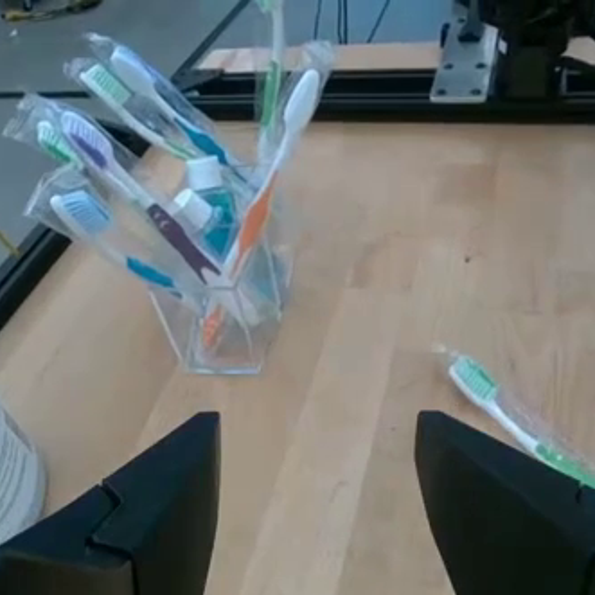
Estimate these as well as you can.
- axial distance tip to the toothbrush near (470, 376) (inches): 8
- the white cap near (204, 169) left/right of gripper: left
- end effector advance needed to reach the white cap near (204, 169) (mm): 311
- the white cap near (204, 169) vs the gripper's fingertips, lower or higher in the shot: higher
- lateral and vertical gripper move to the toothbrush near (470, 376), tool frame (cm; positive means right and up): (11, -8)
